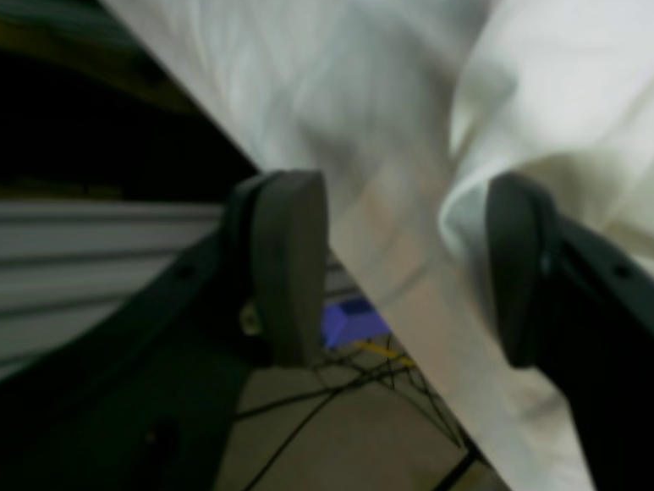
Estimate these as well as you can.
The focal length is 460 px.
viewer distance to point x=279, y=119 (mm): 235
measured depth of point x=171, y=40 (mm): 286
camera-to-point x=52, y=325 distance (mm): 227
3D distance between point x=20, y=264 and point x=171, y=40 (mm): 149
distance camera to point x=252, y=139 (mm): 249
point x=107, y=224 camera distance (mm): 244
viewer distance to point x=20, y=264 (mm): 220
